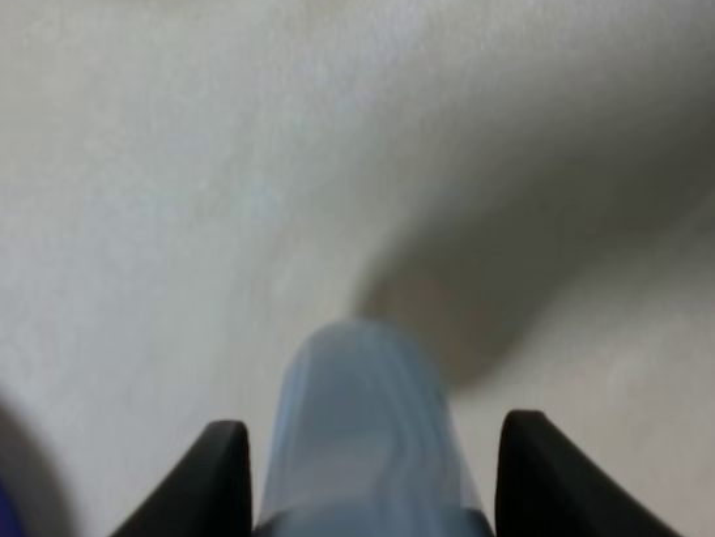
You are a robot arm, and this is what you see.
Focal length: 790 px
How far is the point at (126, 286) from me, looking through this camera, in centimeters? Around 22.0 centimeters.
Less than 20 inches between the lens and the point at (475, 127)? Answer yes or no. yes
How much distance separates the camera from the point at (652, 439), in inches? Maybe 8.9 inches.
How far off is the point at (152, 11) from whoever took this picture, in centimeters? 20.0 centimeters or so.
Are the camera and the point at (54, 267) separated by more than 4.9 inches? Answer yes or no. yes
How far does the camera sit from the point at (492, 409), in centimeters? Its depth is about 22.5 centimeters.
